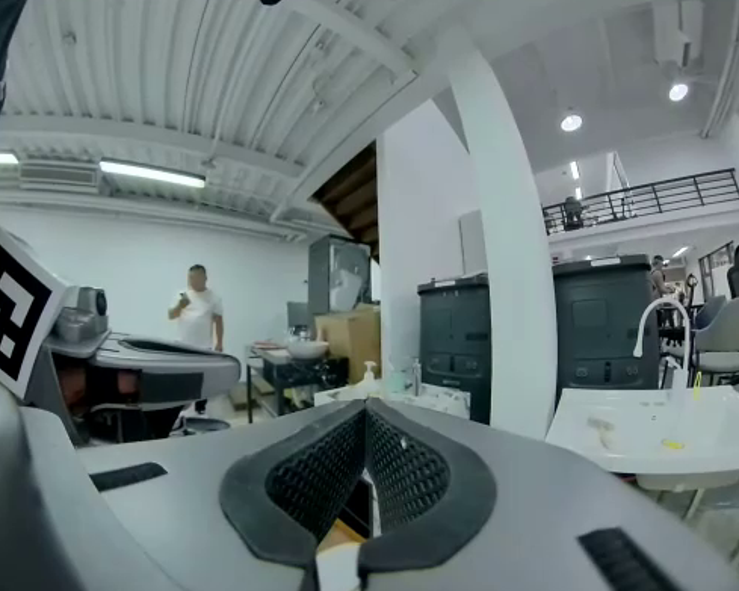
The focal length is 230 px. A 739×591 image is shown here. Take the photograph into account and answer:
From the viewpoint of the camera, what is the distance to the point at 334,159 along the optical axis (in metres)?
1.99

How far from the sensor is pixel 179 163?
194.7cm

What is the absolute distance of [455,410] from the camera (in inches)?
29.72

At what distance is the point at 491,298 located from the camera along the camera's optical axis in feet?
2.60

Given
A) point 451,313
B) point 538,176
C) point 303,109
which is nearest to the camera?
point 451,313

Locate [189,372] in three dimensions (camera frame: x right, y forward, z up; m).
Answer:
(-0.106, 0.111, -0.046)

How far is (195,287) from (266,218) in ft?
5.98

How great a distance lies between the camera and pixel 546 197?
471.7cm

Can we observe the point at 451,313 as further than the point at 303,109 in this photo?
No

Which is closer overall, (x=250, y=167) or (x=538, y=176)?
(x=250, y=167)

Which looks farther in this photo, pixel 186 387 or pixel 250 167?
pixel 250 167

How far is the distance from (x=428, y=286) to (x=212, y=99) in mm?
2288

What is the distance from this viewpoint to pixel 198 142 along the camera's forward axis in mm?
1622

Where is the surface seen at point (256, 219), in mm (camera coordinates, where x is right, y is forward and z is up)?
(-1754, 3207, 1163)

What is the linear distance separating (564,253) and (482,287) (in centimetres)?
559.4

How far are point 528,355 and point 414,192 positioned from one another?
62.41 inches

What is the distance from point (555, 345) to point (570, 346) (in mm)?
179

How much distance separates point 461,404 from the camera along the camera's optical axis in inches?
31.00

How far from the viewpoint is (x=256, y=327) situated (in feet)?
11.08

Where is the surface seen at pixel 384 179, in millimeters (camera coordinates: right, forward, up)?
(118, 1638, 898)

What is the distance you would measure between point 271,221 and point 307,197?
2.914ft

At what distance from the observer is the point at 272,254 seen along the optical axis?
12.071 ft

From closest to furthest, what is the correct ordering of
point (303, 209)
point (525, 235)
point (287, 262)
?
1. point (525, 235)
2. point (303, 209)
3. point (287, 262)
